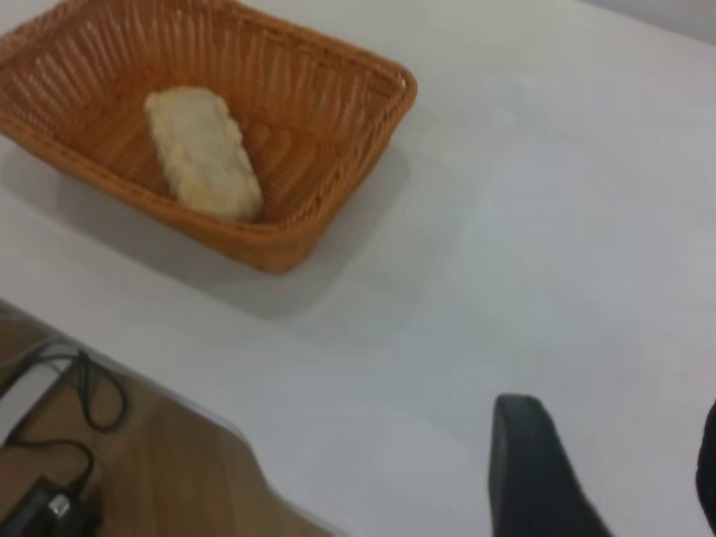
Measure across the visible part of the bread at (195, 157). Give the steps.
True size ≈ 6.3 cm
Endpoints: (162, 169), (241, 142)
Apparent size = √((241 - 162)² + (169 - 142)²) = 83 px
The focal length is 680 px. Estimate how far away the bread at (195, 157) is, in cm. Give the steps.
Depth = focal length × true size / apparent size = 680 × 6.3 / 83 = 51.6 cm
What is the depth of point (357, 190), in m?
0.556
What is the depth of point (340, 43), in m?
0.529
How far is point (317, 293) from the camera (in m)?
0.500
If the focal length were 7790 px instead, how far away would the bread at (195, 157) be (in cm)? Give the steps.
Depth = focal length × true size / apparent size = 7790 × 6.3 / 83 = 591.3 cm
